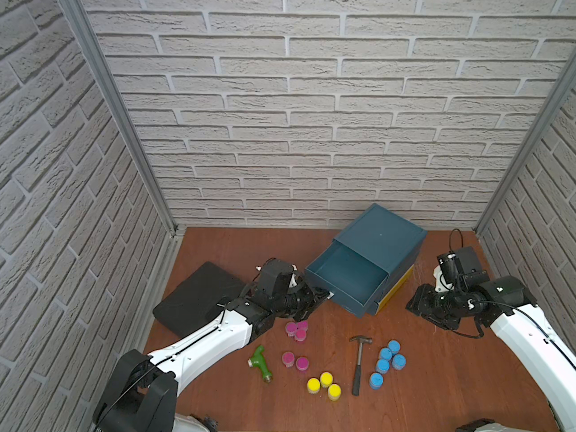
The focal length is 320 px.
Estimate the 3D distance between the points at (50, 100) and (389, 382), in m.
1.02
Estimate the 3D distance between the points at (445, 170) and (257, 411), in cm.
93.5
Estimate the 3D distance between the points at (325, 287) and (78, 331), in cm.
60.1
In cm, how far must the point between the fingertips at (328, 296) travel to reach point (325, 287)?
2.5
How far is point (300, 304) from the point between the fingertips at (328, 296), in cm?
12.0
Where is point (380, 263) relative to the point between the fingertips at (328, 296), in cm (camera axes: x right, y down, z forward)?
13.5, -8.2, 1.6
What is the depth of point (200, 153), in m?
1.03
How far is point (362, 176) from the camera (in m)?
1.10
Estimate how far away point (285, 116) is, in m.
0.94
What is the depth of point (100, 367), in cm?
85.8
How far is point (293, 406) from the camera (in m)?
0.83
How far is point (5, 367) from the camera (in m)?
0.58
